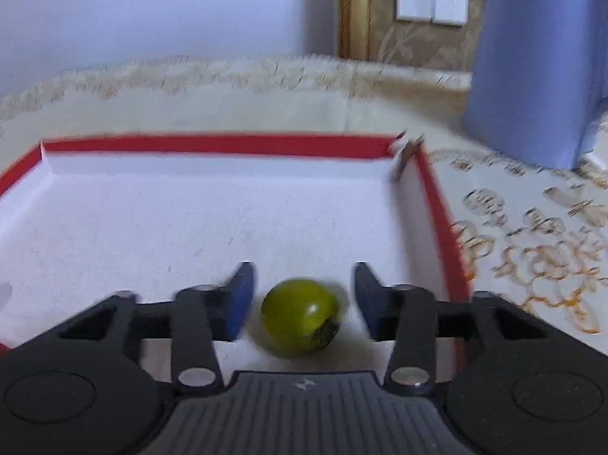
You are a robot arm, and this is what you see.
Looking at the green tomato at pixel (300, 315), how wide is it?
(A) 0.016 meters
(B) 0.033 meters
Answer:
B
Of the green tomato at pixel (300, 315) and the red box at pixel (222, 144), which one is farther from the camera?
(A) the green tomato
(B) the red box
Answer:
B
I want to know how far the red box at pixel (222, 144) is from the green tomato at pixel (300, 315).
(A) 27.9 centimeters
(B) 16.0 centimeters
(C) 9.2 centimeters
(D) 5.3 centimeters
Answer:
B
